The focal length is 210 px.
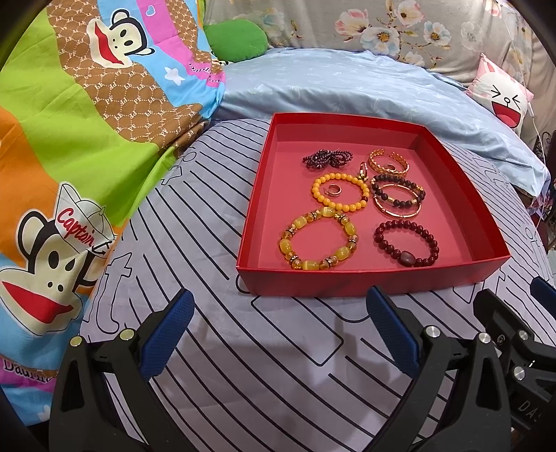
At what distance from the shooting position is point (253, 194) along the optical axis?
16.7 cm

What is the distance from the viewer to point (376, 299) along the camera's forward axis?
0.096 m

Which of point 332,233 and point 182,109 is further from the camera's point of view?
point 182,109

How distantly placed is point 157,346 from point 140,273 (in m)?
0.150

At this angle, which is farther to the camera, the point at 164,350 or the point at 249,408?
the point at 249,408

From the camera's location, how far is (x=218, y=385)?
0.396 feet

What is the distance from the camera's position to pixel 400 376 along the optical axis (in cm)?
11.2

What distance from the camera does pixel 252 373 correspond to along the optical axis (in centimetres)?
12.7

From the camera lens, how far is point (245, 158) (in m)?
0.289

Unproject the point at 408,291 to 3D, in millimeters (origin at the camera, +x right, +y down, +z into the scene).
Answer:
(107, 54, 147)

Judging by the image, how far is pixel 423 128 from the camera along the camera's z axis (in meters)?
0.249

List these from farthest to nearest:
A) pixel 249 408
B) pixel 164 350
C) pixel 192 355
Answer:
pixel 192 355
pixel 249 408
pixel 164 350

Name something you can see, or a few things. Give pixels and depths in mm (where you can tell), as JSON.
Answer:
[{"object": "green cushion", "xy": [240, 38]}, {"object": "gold bangle", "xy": [398, 194]}, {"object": "gold cuff", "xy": [389, 161], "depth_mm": 265}, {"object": "colourful monkey-print quilt", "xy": [70, 138]}, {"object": "red tray", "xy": [375, 276], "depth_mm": 123}, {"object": "light blue duvet", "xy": [347, 87], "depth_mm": 400}]

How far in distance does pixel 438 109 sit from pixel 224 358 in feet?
2.069

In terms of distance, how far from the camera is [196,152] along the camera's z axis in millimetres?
311

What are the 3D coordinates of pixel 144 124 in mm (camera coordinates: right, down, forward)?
(-246, -186, 305)

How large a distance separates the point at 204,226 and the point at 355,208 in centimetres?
15.6

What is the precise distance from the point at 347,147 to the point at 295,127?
81 millimetres
